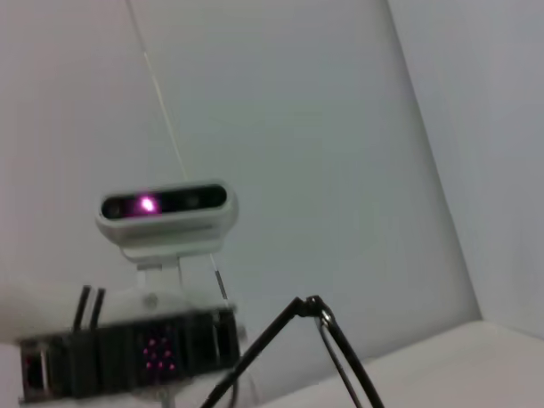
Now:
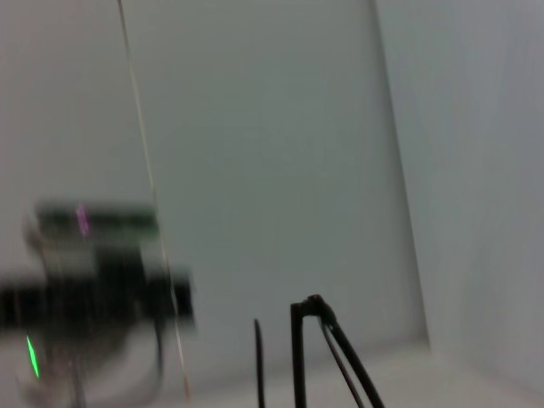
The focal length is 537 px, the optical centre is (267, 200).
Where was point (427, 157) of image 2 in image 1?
[453, 139]
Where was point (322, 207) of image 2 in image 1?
[357, 202]
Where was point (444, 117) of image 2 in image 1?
[464, 99]
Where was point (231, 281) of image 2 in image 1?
[281, 286]
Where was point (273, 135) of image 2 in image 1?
[300, 141]
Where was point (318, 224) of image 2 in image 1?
[355, 220]
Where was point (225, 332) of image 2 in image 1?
[282, 335]
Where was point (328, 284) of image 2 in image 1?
[374, 276]
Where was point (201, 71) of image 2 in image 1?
[224, 92]
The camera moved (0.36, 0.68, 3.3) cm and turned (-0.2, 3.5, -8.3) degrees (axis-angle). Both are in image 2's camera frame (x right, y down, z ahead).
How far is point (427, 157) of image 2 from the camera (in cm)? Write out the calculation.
Match in image 1: (453, 139)
Lens distortion: small
Corrected for the turn = (453, 139) rotated by (0.2, -3.5, 8.3) degrees = (424, 163)
Parallax in y = 163 - 157 = 6 px, too small to triangulate
Depth by eye ≈ 76.0 cm
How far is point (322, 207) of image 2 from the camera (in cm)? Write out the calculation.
Match in image 1: (357, 202)
Lens distortion: small
Corrected for the turn = (357, 202) rotated by (0.2, -3.5, 8.3) degrees = (323, 211)
Parallax in y = 211 - 207 = 4 px, too small to triangulate
Depth by eye ≈ 84.9 cm
